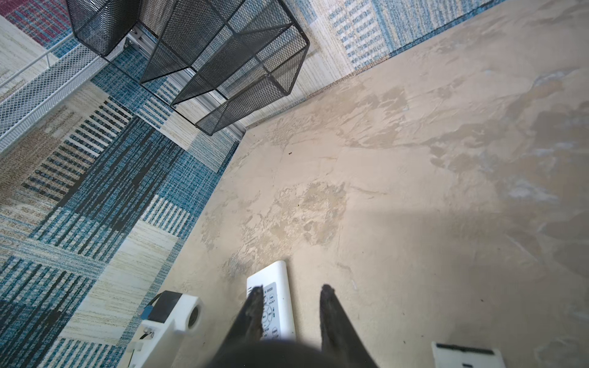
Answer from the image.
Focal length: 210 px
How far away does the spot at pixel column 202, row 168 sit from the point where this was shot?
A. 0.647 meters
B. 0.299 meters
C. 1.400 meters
A
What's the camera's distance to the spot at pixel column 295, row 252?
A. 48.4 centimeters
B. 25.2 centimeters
B
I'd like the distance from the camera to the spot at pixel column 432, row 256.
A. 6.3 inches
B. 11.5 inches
A
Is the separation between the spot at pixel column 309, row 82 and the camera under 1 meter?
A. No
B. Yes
B
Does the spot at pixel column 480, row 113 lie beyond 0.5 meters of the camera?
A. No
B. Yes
A
